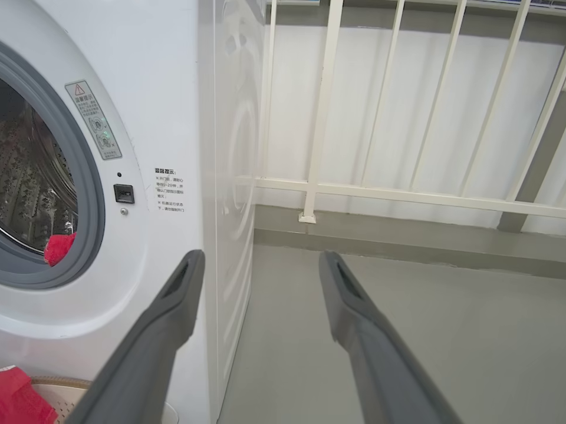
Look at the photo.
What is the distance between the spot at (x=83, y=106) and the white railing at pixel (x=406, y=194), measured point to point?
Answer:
Approx. 1084 millimetres
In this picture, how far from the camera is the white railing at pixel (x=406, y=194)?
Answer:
Approx. 1132 millimetres
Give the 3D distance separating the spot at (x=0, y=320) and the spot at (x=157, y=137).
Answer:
Approx. 417 millimetres
